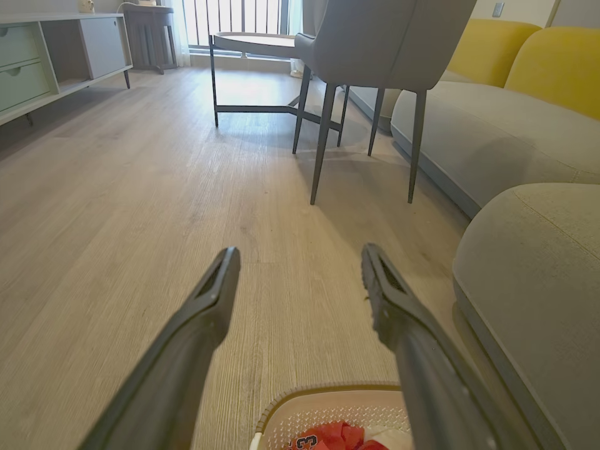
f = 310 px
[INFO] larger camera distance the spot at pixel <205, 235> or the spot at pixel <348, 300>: spot at pixel <205, 235>
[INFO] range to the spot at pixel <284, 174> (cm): 131.2
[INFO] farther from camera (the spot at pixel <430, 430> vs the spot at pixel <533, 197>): spot at pixel <533, 197>
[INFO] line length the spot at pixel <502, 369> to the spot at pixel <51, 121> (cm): 222.9
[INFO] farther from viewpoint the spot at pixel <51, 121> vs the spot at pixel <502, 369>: spot at pixel <51, 121>
